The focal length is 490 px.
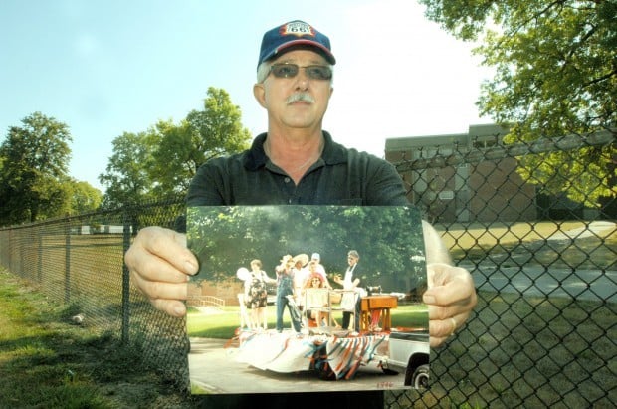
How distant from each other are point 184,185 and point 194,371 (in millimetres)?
34550

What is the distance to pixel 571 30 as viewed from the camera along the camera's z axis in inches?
582

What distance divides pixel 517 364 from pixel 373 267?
376 cm

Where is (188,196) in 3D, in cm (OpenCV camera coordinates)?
(-41, -3, 169)

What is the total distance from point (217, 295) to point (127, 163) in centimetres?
6867

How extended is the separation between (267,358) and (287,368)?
6 cm

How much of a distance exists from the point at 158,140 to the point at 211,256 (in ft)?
119

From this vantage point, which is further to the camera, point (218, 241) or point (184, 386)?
point (184, 386)

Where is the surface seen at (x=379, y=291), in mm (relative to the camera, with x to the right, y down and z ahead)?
(189, 229, 1302)

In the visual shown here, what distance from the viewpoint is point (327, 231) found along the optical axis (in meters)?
1.33

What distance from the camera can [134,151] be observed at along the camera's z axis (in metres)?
67.2

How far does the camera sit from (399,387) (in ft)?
4.32

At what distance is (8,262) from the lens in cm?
1738

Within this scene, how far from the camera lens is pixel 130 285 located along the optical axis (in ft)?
18.6

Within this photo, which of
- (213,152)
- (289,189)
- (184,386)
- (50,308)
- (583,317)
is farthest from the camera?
(213,152)

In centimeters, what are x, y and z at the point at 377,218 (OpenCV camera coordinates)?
(19, 4, 136)

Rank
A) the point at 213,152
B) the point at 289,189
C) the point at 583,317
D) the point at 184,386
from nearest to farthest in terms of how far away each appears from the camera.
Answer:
the point at 289,189 → the point at 184,386 → the point at 583,317 → the point at 213,152

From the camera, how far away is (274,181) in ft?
5.80

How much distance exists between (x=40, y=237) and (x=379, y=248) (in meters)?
11.9

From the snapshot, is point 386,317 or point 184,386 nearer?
point 386,317

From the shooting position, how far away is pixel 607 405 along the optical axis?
11.3 ft

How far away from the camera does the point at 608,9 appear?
480 inches

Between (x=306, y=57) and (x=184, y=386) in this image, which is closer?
(x=306, y=57)
